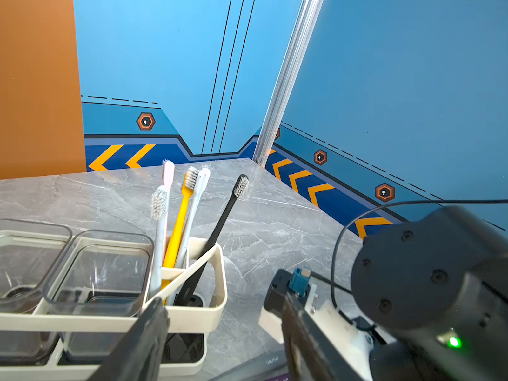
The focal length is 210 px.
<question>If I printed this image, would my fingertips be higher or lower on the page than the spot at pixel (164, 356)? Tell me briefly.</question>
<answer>The fingertips are higher in the image.</answer>
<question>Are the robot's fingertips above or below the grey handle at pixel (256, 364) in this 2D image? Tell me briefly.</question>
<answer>In the 2D image, the robot's fingertips are above the grey handle at pixel (256, 364).</answer>
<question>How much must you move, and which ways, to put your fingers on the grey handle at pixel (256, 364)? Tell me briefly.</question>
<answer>About 3.8 cm right, 20.8 cm down and 7.7 cm forward.</answer>
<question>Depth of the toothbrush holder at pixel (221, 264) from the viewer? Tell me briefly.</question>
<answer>22.4 cm from the camera.</answer>
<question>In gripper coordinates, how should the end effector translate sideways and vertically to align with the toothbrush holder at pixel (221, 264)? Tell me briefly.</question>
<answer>Shift 0.4 cm left and 8.0 cm down.</answer>
